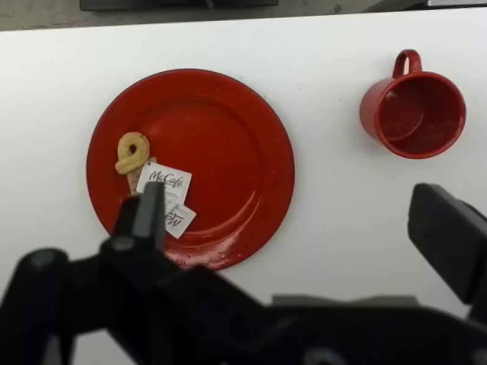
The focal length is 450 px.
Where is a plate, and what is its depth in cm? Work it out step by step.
Pixel: (225, 157)
Opposite edges: (98, 122), (288, 207)
Apparent span = √((288 − 98)² + (207 − 122)²) = 208 px
Physical span ≈ 26.2 cm
Depth = focal length × physical span / apparent span = 450 × 26.2 / 208 = 56.7 cm
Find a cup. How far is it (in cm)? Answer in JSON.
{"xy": [411, 113], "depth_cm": 53.6}
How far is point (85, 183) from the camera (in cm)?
59.5
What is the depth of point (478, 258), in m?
0.125
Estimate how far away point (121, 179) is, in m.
0.576
